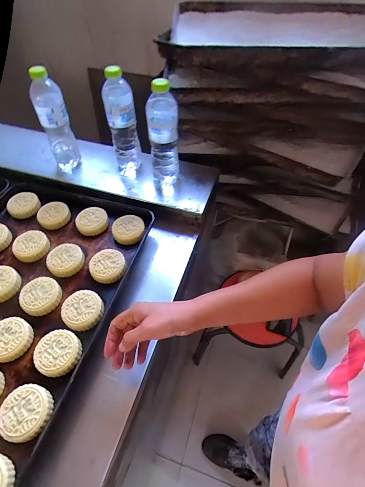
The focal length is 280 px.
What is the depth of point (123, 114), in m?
0.610
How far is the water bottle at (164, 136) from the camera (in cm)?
59.9
